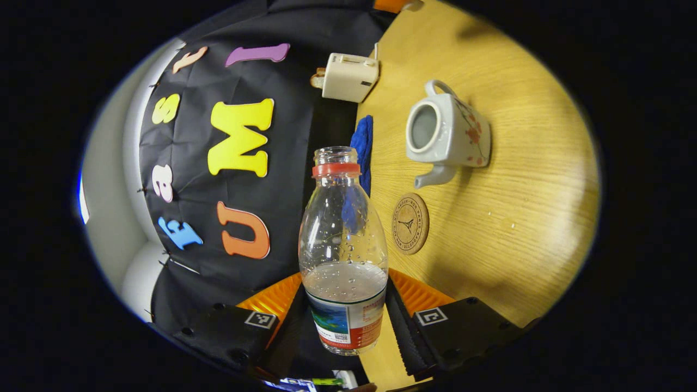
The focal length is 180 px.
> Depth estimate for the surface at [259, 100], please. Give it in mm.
509 mm.
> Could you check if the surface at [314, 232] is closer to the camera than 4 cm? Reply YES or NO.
NO.
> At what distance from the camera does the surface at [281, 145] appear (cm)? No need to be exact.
58 cm.
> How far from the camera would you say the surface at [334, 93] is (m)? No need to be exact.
0.45 m.
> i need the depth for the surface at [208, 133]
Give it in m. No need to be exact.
0.51 m.
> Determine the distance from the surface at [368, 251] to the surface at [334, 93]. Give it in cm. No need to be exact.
55 cm.
